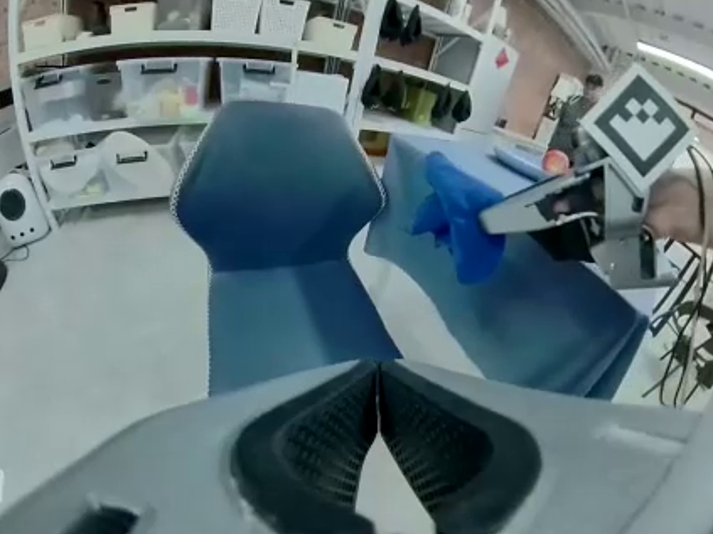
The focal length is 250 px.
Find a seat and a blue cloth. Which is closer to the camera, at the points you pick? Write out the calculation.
Seat: at (277, 189), depth: about 55.2 cm
Blue cloth: at (449, 214), depth: about 25.6 cm
Depths: 25.6 < 55.2
Closer to the camera: blue cloth
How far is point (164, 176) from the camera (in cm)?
122.4
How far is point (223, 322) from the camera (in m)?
0.523
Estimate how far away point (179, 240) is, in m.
1.223
